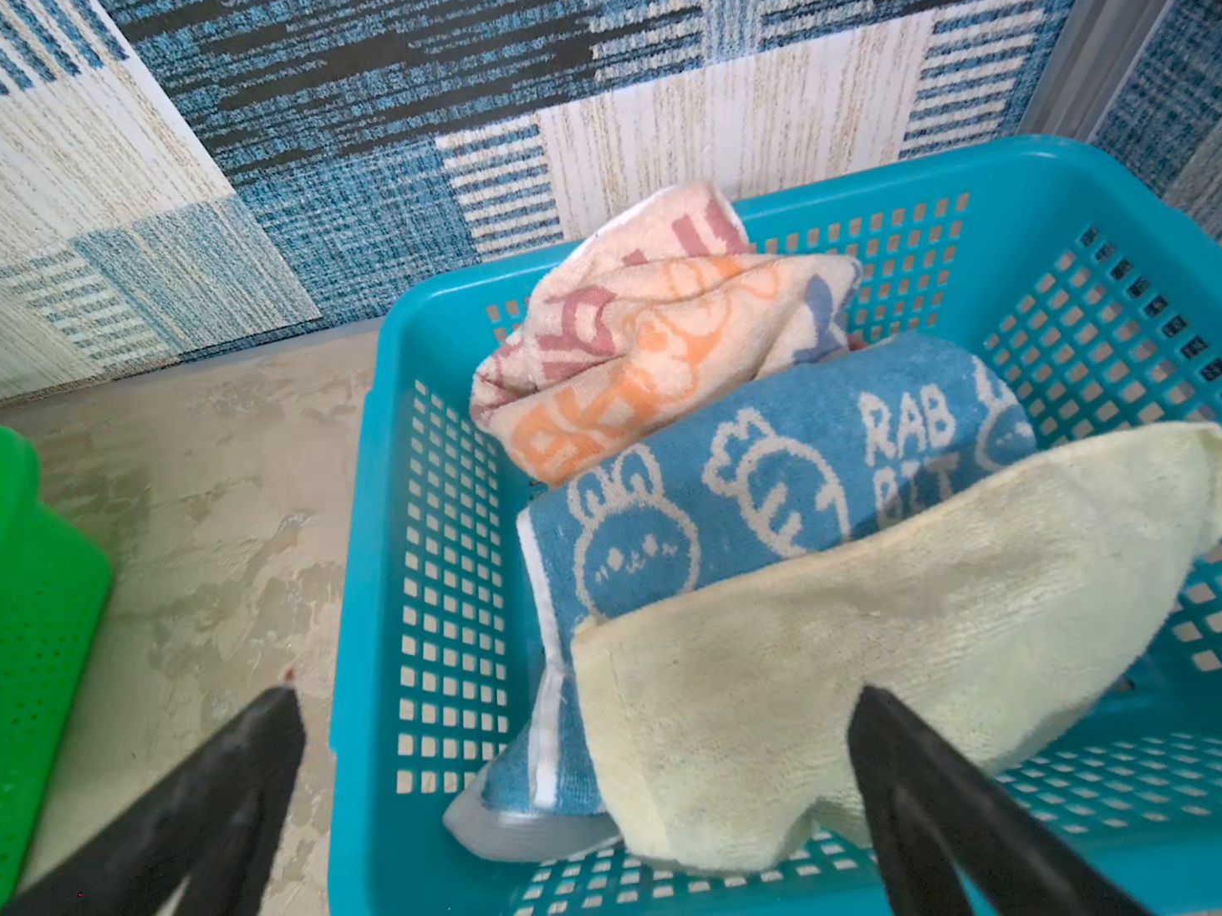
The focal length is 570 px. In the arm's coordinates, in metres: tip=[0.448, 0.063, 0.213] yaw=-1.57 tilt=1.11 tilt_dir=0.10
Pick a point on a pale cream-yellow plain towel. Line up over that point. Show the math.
Pale cream-yellow plain towel: at (912, 650)
Spot straight below the gripper: (632, 782)
Error right in the image ≈ 0.084 m
Error up in the image ≈ 0.027 m
Image right, in the arm's axes = (cos(yaw), sin(yaw)) = (cos(-1.57), sin(-1.57)) = (0.001, -1.000)
Image up, in the arm's axes = (-sin(yaw), cos(yaw)) = (1.000, 0.001)
Move = error right × image right + error up × image up = 0.084 × (0.001, -1.000) + 0.027 × (1.000, 0.001) = (0.027, -0.084) m
Target = tip + move = (0.448, 0.063) + (0.027, -0.084) = (0.475, -0.021) m
Length of the move = √(0.027² + (-0.084)²) = 0.088 m
Already lined up (within 0.02 m)? 0.088 ≥ 0.02, so no
